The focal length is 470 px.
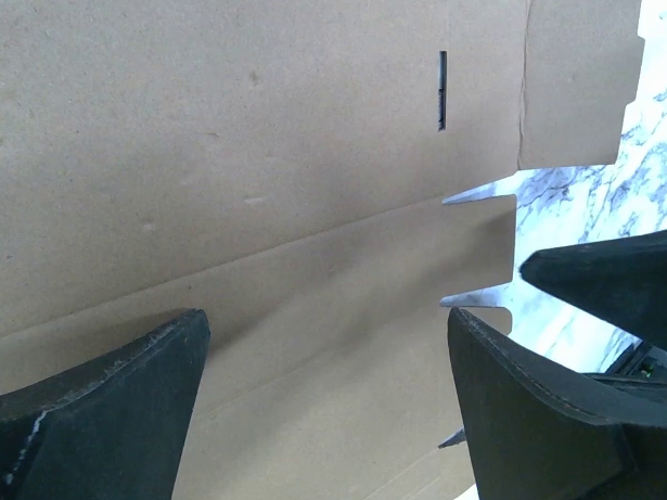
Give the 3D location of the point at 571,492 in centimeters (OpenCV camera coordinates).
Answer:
(3.5, 3.6, 6.7)

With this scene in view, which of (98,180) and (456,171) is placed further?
(456,171)

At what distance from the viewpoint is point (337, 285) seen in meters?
0.184

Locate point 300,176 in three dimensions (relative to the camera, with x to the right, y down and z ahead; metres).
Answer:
(-0.011, -0.025, 0.162)

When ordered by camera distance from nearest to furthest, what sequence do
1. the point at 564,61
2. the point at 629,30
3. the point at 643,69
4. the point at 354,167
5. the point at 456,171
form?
1. the point at 354,167
2. the point at 456,171
3. the point at 564,61
4. the point at 629,30
5. the point at 643,69

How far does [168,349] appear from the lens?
0.116 metres

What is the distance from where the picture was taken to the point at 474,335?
0.382 feet

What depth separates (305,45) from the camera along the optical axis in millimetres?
151

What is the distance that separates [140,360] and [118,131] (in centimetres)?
6.3

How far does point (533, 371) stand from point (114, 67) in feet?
0.404

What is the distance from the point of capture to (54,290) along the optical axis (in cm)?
12.7

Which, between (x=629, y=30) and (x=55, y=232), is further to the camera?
(x=629, y=30)

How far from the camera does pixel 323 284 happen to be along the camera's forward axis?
0.592 feet

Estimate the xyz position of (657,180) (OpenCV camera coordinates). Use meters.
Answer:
(0.239, -0.051, 0.336)

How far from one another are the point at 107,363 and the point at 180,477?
0.287 ft

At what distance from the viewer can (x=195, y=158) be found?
140 mm

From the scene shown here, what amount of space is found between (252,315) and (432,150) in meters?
0.099

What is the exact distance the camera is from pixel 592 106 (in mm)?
251

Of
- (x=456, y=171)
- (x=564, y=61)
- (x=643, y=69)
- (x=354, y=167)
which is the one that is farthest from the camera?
(x=643, y=69)

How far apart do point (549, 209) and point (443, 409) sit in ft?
0.413

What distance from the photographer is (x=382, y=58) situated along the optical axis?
0.556 feet

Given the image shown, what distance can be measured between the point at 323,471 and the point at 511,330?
0.135 m
